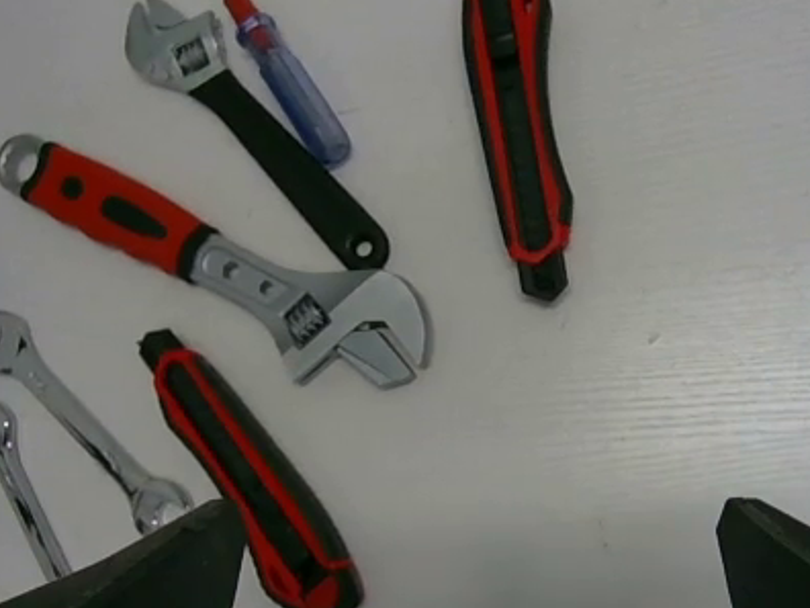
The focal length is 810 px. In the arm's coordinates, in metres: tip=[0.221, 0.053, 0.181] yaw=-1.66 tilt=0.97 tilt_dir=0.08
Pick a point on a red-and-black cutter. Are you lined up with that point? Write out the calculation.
Red-and-black cutter: at (508, 5)
Going straight down, the gripper lands at: (592, 494)
Gap right in the picture ≈ -0.029 m
Gap up in the picture ≈ 0.212 m
Picture right, in the arm's axes = (cos(yaw), sin(yaw)) = (cos(-1.66), sin(-1.66)) = (-0.089, -0.996)
Picture up, in the arm's axes = (-sin(yaw), cos(yaw)) = (0.996, -0.089)
Move = gap right · picture right + gap up · picture up = -0.029 · (-0.089, -0.996) + 0.212 · (0.996, -0.089) = (0.214, 0.010) m
New position = tip + move = (0.221, 0.053) + (0.214, 0.010) = (0.435, 0.063) m
Length of the move = √(0.214² + 0.010²) = 0.214 m
Lined up (within 0.02 m)? 0.214 ≥ 0.02, so no
